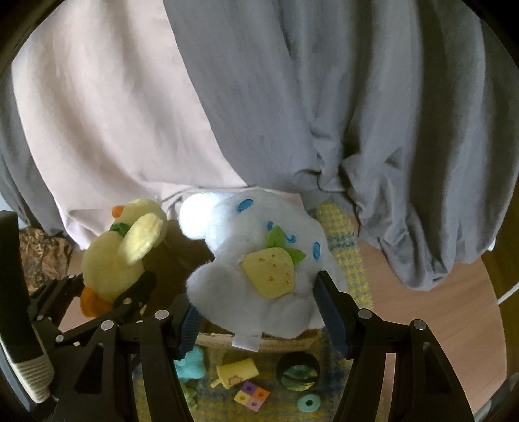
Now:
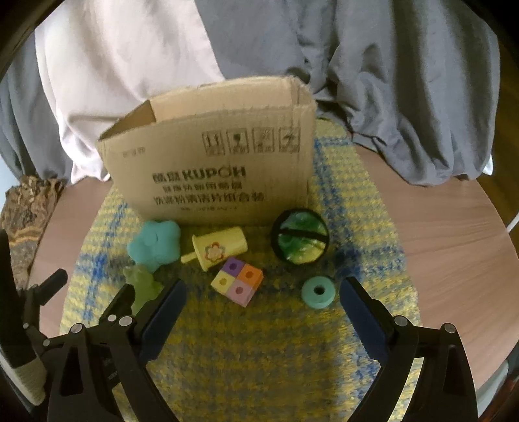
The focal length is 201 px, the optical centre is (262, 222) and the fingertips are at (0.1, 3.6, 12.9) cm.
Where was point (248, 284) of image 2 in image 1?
[260, 400]
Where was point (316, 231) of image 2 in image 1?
[309, 377]
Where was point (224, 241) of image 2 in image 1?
[241, 373]
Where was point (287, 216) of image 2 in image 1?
[288, 367]
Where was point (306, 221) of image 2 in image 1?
[303, 371]
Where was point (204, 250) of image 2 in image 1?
[227, 379]
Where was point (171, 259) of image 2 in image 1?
[199, 376]
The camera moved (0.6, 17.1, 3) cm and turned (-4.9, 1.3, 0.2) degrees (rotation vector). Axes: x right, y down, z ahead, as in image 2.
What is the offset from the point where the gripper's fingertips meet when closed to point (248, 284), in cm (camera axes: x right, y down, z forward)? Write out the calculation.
In image 1: (260, 400)
Lens distortion: too large to triangulate
Depth by eye ≈ 18.8 cm
Right of the camera ≈ -1.4 cm
Down from the camera ≈ 6.0 cm
From the fingertips = (right, down, depth) - fingertips = (-1.4, 6.0, 18.8) - (0.1, 3.6, 12.9) = (-1.5, 2.4, 5.9) cm
Between the fingers? no
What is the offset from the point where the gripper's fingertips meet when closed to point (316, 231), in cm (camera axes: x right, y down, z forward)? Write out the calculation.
In image 1: (309, 377)
Lens distortion: too large to triangulate
Depth by eye ≈ 18.2 cm
Right of the camera = (x - centre x) * depth / focal length = (316 - 262) * 18.2 / 201 = 4.9 cm
Down from the camera = (y - centre y) * depth / focal length = (231 - 222) * 18.2 / 201 = 0.8 cm
From the fingertips = (right, down, depth) - fingertips = (4.9, 0.8, 18.2) - (0.1, 3.6, 12.9) = (4.8, -2.8, 5.3) cm
Between the fingers? no
